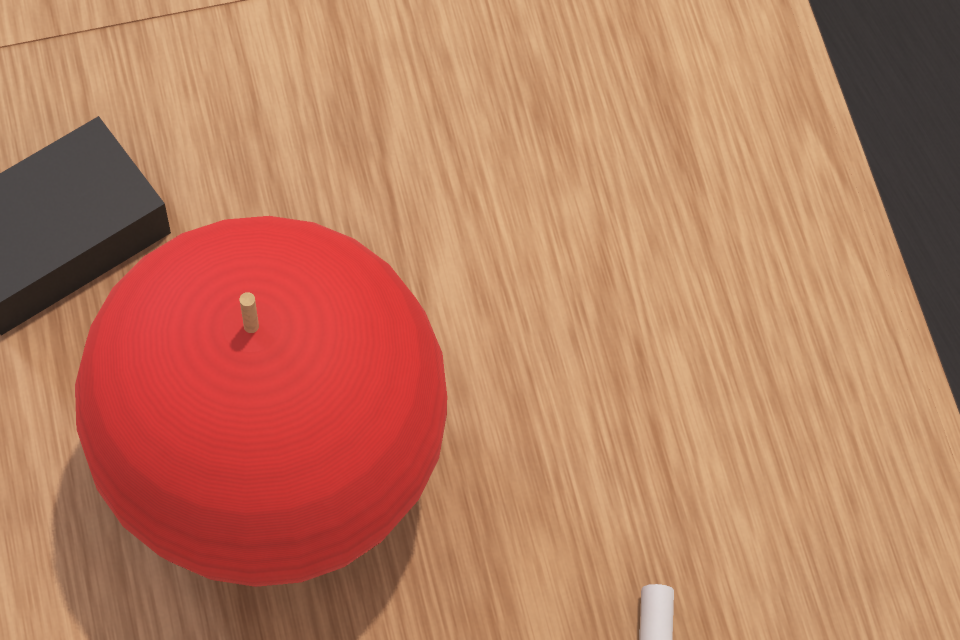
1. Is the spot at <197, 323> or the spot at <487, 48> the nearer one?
The spot at <197, 323>
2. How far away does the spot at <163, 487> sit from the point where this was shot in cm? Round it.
About 39 cm
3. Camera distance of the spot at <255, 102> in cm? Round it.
About 47 cm
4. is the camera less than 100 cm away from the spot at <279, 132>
Yes
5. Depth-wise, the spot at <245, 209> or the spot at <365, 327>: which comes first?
The spot at <365, 327>
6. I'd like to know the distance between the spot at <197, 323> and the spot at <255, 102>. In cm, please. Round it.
About 10 cm
